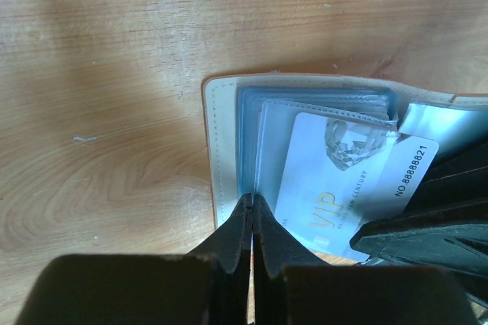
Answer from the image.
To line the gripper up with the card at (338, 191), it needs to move 0.038 m right.
